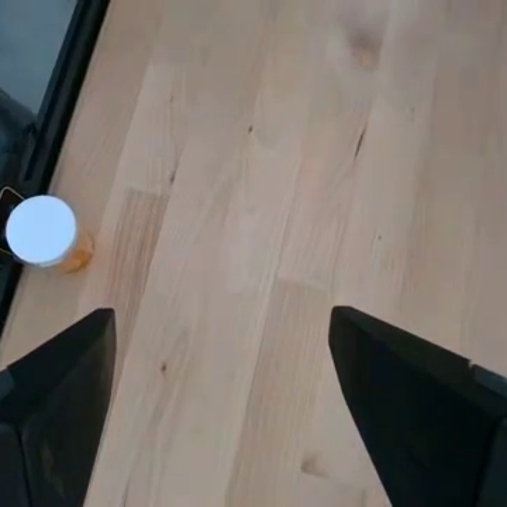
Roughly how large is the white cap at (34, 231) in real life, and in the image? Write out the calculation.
True size ≈ 4.6 cm
Edges: (6, 231), (76, 231)
Size in pixels = 76 - 6 = 70 px
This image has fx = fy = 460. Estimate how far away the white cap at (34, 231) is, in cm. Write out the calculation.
Distance = focal length · true size / size in pixels = 460 · 4.6 / 70 = 30.2 cm
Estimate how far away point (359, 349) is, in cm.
9.8
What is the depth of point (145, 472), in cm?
32.5
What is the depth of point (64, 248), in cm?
29.0
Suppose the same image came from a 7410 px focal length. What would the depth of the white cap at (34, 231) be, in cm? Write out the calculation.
Distance = focal length · true size / size in pixels = 7410 · 4.6 / 70 = 486.9 cm
